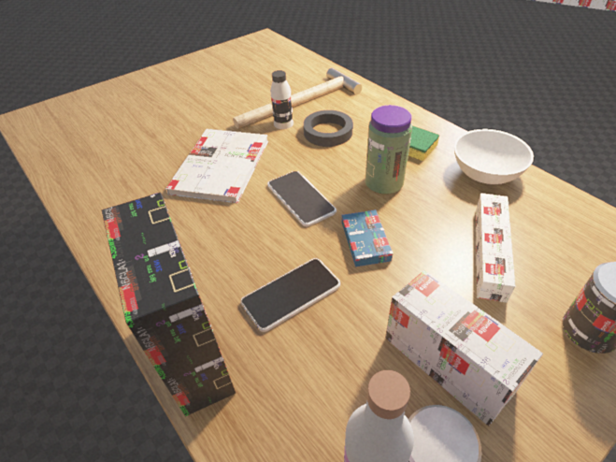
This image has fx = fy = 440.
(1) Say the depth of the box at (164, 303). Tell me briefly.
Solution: Somewhere near 0.399 meters.
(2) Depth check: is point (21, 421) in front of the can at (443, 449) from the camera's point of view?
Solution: no
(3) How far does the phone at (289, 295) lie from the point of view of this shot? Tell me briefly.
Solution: It's roughly 0.649 meters from the lens.
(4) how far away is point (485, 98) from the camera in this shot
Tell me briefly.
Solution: Roughly 2.421 meters.
